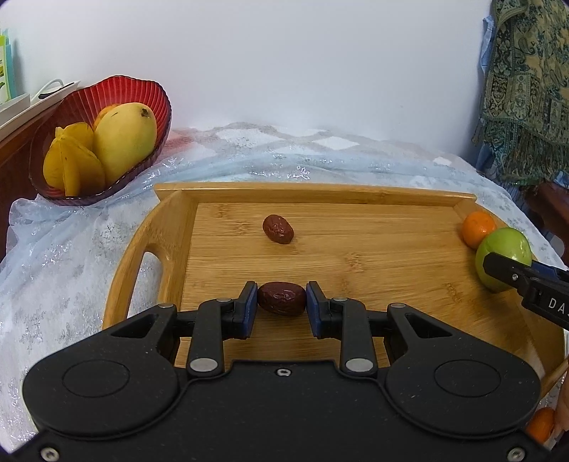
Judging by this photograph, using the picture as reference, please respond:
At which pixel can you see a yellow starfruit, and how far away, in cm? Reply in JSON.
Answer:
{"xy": [73, 165], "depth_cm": 20.3}

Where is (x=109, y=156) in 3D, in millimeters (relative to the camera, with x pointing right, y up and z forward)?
(-188, 73, 237)

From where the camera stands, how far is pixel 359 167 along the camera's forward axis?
0.35 m

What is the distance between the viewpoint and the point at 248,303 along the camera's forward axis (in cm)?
11.7

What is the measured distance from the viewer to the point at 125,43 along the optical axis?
355mm

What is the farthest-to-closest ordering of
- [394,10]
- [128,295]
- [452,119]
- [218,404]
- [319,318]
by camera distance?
[452,119] → [394,10] → [128,295] → [319,318] → [218,404]

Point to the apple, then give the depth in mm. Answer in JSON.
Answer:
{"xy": [503, 249], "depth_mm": 169}

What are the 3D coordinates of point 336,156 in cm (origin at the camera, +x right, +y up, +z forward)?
(7.5, 9.5, 36.2)

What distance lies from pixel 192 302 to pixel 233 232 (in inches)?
2.88

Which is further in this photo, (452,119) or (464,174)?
(452,119)

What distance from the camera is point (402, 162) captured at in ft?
1.28

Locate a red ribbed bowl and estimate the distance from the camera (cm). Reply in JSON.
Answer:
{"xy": [107, 92], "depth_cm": 30.5}

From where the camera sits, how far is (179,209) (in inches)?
8.50

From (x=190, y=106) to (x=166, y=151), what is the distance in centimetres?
19.9

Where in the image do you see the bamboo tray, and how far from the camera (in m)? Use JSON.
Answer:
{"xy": [356, 270], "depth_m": 0.201}

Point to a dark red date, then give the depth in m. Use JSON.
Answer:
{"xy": [282, 297], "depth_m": 0.148}

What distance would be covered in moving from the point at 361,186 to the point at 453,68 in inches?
19.65

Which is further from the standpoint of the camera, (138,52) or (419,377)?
(138,52)

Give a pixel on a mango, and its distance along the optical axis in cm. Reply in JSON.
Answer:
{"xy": [125, 140], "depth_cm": 23.6}

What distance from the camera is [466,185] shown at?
1.241 feet

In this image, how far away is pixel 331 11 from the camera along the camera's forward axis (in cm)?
37.6

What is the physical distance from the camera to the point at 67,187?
0.697 ft

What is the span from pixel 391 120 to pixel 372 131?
0.05m
